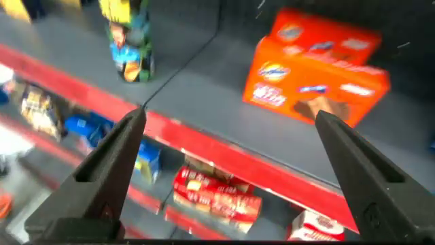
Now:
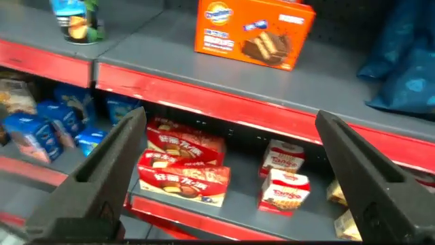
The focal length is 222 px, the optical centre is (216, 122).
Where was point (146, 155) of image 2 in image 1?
[182, 173]
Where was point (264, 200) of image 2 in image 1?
[292, 237]
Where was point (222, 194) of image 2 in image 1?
[250, 224]
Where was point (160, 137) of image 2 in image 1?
hidden
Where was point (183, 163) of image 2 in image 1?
[217, 187]
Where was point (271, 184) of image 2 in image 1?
[303, 226]
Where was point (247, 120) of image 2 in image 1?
[287, 193]
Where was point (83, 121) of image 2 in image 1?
hidden
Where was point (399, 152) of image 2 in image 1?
out of view
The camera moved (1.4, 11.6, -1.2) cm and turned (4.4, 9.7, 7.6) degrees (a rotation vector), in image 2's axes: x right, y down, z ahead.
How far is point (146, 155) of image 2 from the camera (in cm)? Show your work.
In image 1: (182, 173)
Lens distortion: small
With the camera's turn undone = (182, 173) rotated by (-4.4, -9.7, -7.6) degrees = (150, 201)
Disparity in y = 201 - 155 = 46 px
Pixels from centre = 201 - 122 = 79 px
Depth = (focal length * move down - pixels from centre * move ahead) / disparity = (222 * 11.6 - 79 * (-1.2)) / 46 = (2575.2 - (-94.8)) / 46 = 2670 / 46 = 58.0 cm
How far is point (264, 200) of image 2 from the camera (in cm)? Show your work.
In image 1: (292, 237)
Lens distortion: small
With the camera's turn undone = (292, 237) rotated by (-4.4, -9.7, -7.6) degrees = (270, 245)
Disparity in y = 245 - 200 = 45 px
Pixels from centre = 245 - 122 = 123 px
Depth = (focal length * move down - pixels from centre * move ahead) / disparity = (222 * 11.6 - 123 * (-1.2)) / 45 = (2575.2 - (-147.6)) / 45 = 2722.8 / 45 = 60.5 cm
